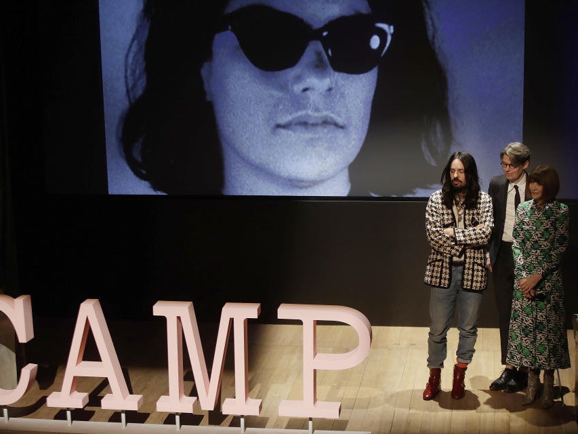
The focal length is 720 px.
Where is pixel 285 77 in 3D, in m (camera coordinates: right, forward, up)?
(-0.03, 5.75, 1.12)

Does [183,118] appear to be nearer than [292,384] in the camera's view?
No

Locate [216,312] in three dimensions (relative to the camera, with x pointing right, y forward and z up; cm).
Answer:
(-62, 612, -82)

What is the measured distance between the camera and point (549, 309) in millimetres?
4064

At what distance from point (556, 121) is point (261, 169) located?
2.34 m

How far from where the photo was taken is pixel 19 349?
5.00m

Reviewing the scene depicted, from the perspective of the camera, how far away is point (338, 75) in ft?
18.7

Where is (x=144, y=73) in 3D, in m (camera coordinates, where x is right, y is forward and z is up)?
(-1.20, 5.94, 1.19)

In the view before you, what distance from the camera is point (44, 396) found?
464 cm

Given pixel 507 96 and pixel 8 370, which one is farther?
pixel 507 96

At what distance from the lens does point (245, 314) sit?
142 inches

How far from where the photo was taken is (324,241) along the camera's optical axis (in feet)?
19.4

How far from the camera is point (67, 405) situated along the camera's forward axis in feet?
12.8

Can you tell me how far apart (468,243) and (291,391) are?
4.94 feet

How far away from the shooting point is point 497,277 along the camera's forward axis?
14.9 ft

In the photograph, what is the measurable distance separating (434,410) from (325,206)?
6.85ft

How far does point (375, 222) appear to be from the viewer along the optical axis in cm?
580

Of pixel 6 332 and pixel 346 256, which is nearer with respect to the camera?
pixel 6 332

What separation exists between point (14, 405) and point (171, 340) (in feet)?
4.73

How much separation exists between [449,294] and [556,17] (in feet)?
8.16

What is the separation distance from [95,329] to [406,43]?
3292mm
